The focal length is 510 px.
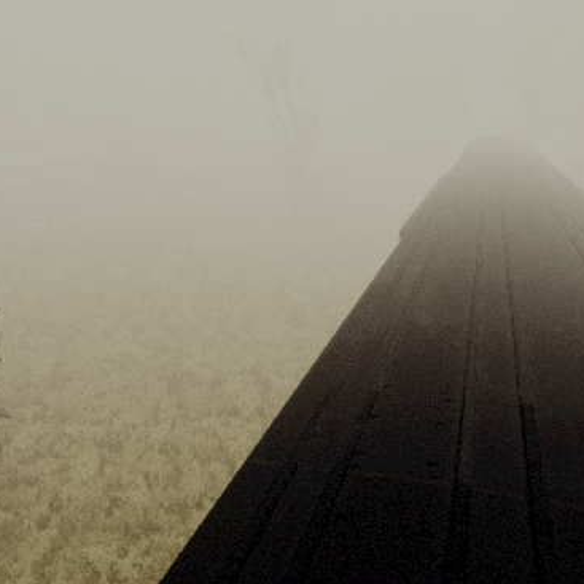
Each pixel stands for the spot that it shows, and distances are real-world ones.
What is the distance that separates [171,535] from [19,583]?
2.11 meters

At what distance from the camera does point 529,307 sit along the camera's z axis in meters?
4.05

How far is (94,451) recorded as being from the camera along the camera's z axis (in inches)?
402

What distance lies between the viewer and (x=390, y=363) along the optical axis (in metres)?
3.30

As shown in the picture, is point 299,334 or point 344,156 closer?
point 299,334

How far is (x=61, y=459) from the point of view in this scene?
10.5 metres

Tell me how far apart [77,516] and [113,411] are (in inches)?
128

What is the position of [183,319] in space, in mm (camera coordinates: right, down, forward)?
(-3308, 853, 15923)

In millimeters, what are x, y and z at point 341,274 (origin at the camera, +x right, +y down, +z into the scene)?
(2053, -698, 20846)

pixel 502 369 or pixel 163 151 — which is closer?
pixel 502 369

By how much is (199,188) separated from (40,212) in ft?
41.2

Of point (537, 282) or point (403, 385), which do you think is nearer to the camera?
point (403, 385)

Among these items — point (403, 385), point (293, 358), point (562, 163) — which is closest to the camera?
point (403, 385)

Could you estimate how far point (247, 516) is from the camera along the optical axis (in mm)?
2127

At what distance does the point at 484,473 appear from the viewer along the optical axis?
7.20 feet

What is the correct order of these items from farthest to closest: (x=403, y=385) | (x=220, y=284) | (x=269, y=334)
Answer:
(x=220, y=284) > (x=269, y=334) > (x=403, y=385)

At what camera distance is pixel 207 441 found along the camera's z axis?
11104 mm

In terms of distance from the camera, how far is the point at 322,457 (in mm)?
2441

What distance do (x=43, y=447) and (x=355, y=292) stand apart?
11473 mm
